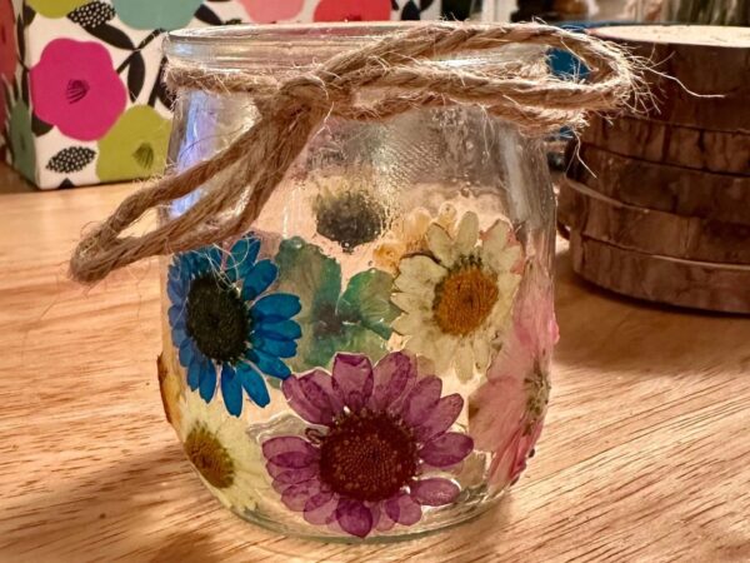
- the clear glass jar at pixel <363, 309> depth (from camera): 23.3 centimeters
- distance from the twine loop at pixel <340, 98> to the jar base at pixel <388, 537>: 7.4 centimeters
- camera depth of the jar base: 24.0 centimeters
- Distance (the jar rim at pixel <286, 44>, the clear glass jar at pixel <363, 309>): 4.4 centimeters
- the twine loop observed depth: 21.6 centimeters
